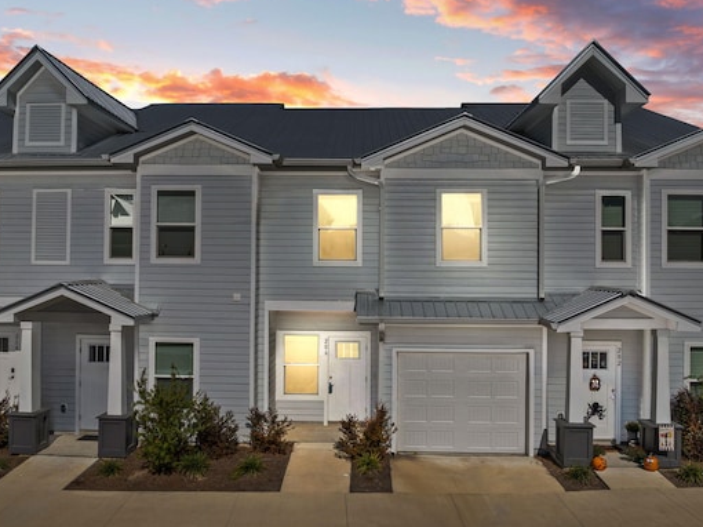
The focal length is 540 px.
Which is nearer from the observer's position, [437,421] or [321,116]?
[437,421]

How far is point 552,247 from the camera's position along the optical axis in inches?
532

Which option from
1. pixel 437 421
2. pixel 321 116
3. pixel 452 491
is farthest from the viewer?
pixel 321 116

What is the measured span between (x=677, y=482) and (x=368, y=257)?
8.07 meters

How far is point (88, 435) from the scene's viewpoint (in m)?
13.7

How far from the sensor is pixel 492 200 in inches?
512

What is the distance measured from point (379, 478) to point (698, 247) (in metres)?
9.59

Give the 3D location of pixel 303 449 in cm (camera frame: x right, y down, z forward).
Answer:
(-114, 442, 1272)

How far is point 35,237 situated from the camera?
45.5ft

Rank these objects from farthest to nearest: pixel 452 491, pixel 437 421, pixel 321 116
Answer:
1. pixel 321 116
2. pixel 437 421
3. pixel 452 491

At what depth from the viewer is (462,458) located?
12.3m

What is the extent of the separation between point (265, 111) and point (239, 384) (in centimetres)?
975

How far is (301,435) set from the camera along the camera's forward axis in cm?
1365

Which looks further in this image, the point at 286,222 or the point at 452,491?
the point at 286,222

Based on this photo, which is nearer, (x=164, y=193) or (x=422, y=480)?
(x=422, y=480)

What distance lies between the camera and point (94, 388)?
14074 millimetres

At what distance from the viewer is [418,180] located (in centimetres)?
1299

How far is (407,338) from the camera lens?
1258 centimetres

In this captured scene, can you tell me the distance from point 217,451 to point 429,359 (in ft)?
17.3

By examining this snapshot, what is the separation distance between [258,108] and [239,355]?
9.47 metres

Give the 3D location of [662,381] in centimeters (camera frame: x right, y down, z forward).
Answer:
(693, 264, 1219)

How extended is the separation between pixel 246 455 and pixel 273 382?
2443 millimetres

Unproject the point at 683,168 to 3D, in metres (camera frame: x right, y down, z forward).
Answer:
(8.06, -2.30, 13.33)
